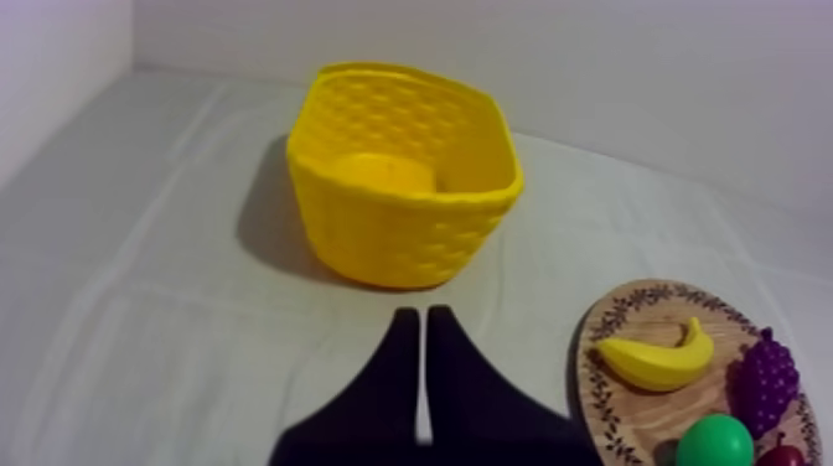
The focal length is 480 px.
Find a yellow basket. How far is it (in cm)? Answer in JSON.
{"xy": [405, 170], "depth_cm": 54.9}
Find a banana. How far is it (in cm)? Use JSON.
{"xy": [657, 368], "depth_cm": 36.3}
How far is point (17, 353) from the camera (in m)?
0.271
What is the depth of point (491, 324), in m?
0.416
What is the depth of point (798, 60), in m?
0.604
